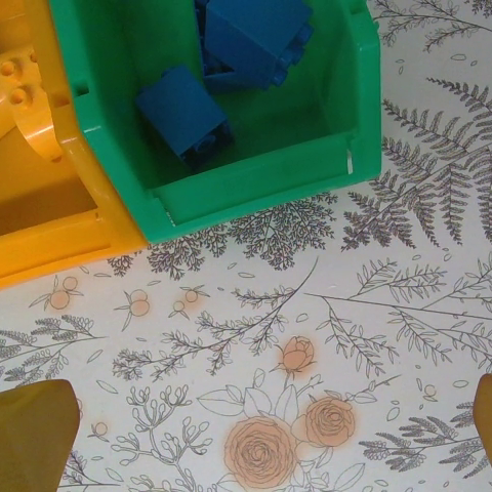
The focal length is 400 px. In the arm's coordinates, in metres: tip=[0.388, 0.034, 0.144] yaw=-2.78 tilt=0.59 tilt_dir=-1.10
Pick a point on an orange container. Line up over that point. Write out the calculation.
Orange container: at (22, 235)
Spot straight below the gripper: (290, 343)
Error right in the image ~ -0.123 m
Error up in the image ~ 0.055 m
Image right, in the arm's axes = (cos(yaw), sin(yaw)) = (cos(-2.78), sin(-2.78)) = (-0.935, -0.354)
Image up, in the arm's axes = (-sin(yaw), cos(yaw)) = (0.354, -0.935)
Move = error right * image right + error up * image up = -0.123 * (-0.935, -0.354) + 0.055 * (0.354, -0.935) = (0.134, -0.008) m
Goal = tip + move = (0.388, 0.034) + (0.134, -0.008) = (0.522, 0.026) m
Length of the move = sqrt(0.134**2 + (-0.008)**2) = 0.134 m
Lined up before moving (within 0.02 m)? 0.134 >= 0.02, so no
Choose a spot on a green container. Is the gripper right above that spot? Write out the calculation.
Green container: at (247, 175)
Spot straight below the gripper: (290, 343)
Error right in the image ~ -0.017 m
Error up in the image ~ 0.080 m
Image right, in the arm's axes = (cos(yaw), sin(yaw)) = (cos(-2.78), sin(-2.78)) = (-0.935, -0.354)
Image up, in the arm's axes = (-sin(yaw), cos(yaw)) = (0.354, -0.935)
Move = error right * image right + error up * image up = -0.017 * (-0.935, -0.354) + 0.080 * (0.354, -0.935) = (0.044, -0.069) m
Goal = tip + move = (0.388, 0.034) + (0.044, -0.069) = (0.432, -0.035) m
Length of the move = sqrt(0.044**2 + (-0.069)**2) = 0.082 m
Lined up (within 0.02 m)? 0.082 >= 0.02, so no
